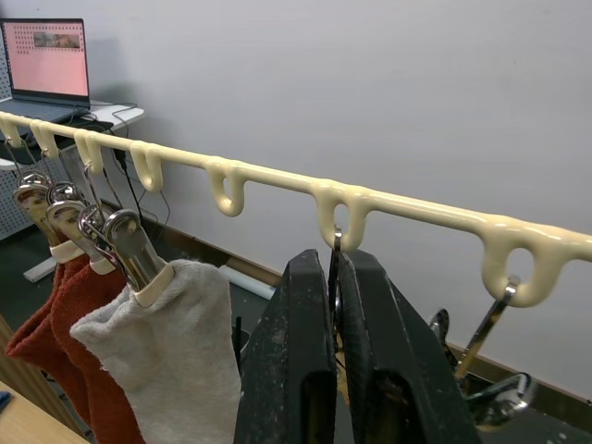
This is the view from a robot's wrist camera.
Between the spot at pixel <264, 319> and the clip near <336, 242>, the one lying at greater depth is the clip near <336, 242>.
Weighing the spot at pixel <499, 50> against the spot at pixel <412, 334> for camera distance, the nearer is the spot at pixel <412, 334>.
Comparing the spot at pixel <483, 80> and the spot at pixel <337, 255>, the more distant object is the spot at pixel <483, 80>.
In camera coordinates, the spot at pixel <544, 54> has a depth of 22 in.
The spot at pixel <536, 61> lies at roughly 23 in from the camera.
